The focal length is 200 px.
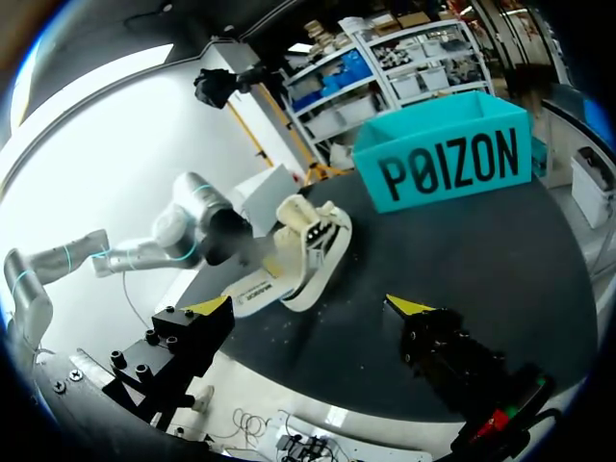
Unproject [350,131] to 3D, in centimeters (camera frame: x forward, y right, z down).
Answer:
(233.7, 52.9, -122.9)

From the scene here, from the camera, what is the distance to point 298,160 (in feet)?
8.177

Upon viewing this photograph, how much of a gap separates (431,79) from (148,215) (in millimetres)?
2847

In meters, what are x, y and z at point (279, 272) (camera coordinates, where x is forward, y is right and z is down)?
(0.362, -0.053, 0.081)

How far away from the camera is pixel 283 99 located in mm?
2123

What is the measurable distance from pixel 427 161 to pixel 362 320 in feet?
0.995

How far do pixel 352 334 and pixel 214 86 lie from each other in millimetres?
1828

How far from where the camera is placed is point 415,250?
318mm

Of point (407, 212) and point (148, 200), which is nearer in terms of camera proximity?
point (407, 212)

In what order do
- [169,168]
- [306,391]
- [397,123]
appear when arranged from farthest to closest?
[169,168]
[397,123]
[306,391]

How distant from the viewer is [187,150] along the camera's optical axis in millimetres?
1583

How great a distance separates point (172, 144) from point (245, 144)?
2.830ft

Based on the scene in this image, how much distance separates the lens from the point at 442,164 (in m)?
0.309

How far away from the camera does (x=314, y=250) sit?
14.68 inches

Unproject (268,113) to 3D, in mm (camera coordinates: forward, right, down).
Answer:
(2143, -494, -1392)

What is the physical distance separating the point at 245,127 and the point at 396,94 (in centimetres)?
153.6

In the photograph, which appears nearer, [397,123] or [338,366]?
[338,366]

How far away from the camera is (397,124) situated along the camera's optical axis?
52.5cm

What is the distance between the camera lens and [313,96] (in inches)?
80.32

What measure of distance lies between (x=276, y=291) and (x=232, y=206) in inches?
8.79

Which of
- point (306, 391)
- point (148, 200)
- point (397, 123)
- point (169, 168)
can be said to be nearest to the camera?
point (306, 391)

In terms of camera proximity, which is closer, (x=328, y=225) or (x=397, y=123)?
(x=328, y=225)

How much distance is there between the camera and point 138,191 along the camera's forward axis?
4.017 ft
